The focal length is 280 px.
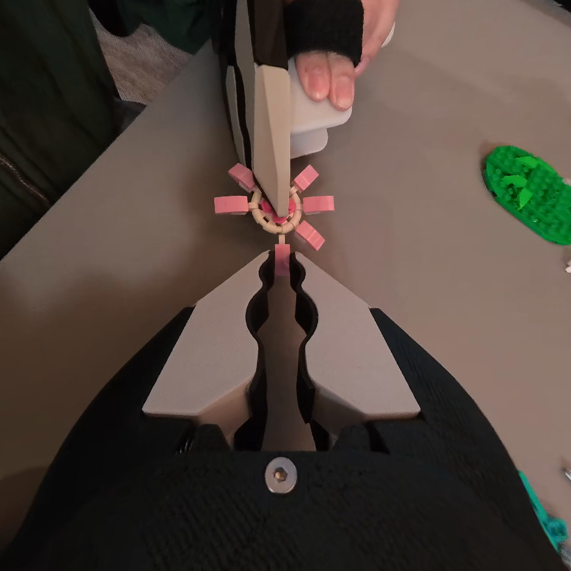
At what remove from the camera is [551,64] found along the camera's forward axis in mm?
289

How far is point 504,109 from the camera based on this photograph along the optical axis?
253mm

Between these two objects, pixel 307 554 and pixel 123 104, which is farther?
pixel 123 104

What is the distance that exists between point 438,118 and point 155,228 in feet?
0.786

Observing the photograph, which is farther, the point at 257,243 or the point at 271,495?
the point at 257,243

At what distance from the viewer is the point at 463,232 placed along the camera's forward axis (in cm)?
20.4

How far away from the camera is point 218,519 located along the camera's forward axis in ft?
0.150

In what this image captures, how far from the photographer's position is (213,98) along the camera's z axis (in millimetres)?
196

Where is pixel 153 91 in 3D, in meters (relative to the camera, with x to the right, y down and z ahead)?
(-0.494, -0.727, 1.036)

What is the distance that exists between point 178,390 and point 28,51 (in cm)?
24.4

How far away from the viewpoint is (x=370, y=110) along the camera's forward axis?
22.1cm

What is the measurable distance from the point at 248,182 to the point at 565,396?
23.4 centimetres

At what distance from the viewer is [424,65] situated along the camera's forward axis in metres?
0.250

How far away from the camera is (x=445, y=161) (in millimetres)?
221

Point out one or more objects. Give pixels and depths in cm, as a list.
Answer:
- green leaf plate [544, 198]: 21.2 cm
- grey counter [457, 126]: 23.5 cm
- pink flower wheel [282, 228]: 15.0 cm

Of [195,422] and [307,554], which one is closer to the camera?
[307,554]

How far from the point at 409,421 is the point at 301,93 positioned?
15.0 cm

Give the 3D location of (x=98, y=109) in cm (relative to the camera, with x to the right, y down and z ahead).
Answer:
(-16.1, -15.2, 23.8)
